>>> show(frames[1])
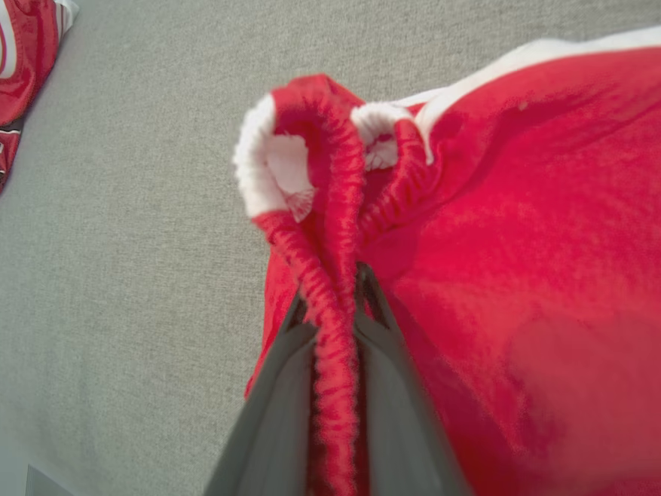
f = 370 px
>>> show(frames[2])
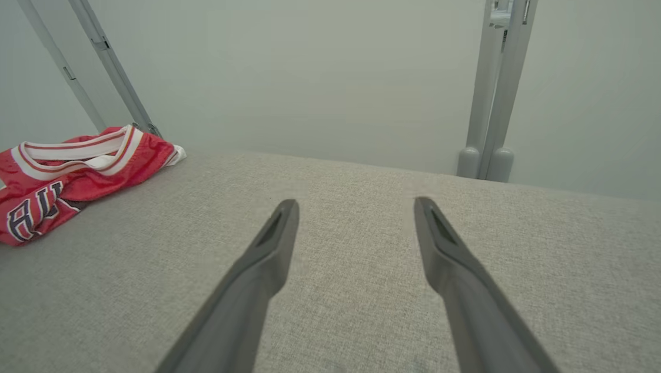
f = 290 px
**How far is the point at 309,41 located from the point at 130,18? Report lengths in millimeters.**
484

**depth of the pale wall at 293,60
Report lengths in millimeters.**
597

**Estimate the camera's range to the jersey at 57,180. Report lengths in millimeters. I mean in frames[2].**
343

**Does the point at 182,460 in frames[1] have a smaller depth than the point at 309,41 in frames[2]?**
Yes.

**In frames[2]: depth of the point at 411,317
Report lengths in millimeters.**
185

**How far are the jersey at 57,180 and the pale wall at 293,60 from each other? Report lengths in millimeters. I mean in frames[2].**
433

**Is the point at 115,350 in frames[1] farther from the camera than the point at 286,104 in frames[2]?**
No.

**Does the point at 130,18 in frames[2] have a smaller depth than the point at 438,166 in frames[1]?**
No.

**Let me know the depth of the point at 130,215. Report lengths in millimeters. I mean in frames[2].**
323

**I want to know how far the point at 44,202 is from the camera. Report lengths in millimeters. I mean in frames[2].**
322

